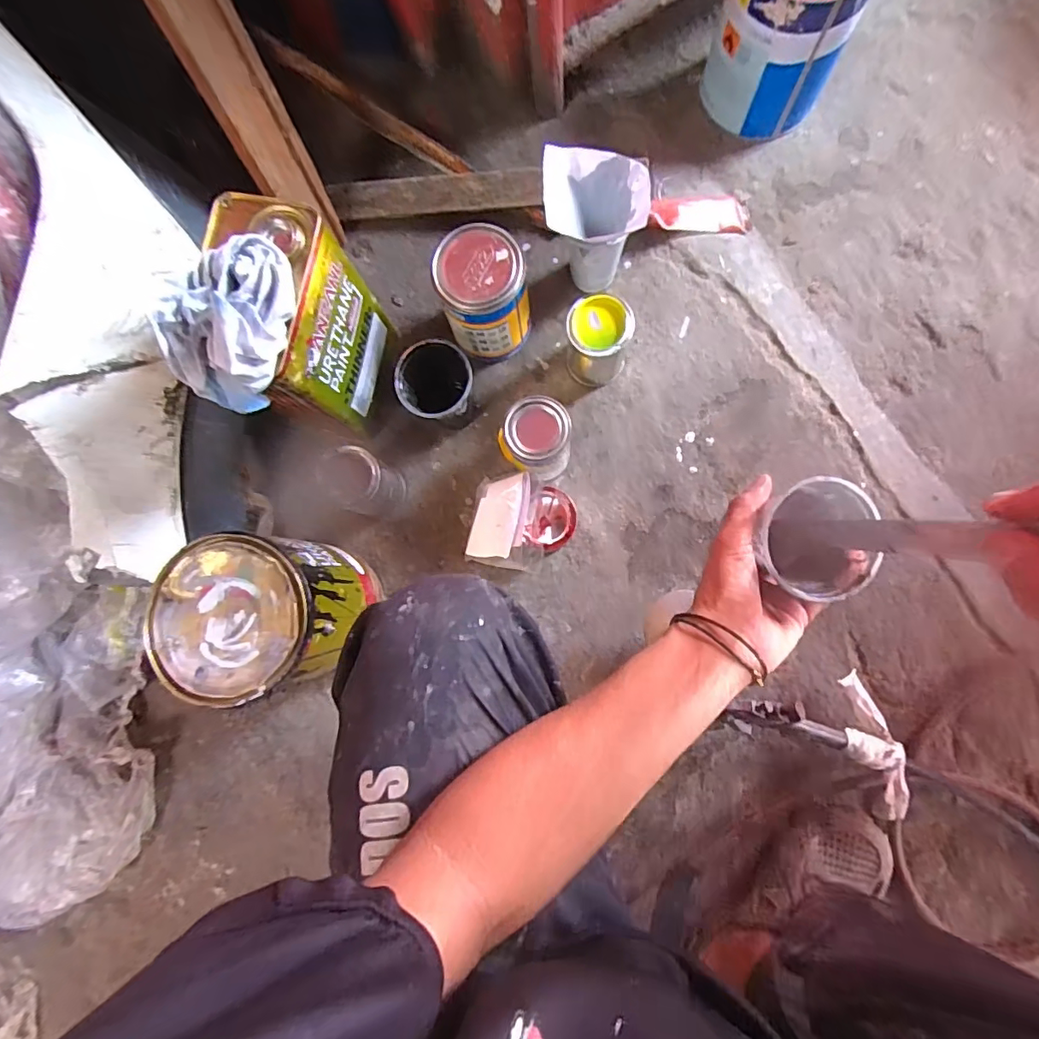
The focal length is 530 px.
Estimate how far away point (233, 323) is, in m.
0.433
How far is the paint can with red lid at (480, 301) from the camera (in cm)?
64.9
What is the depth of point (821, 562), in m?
0.371
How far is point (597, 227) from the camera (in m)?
0.605
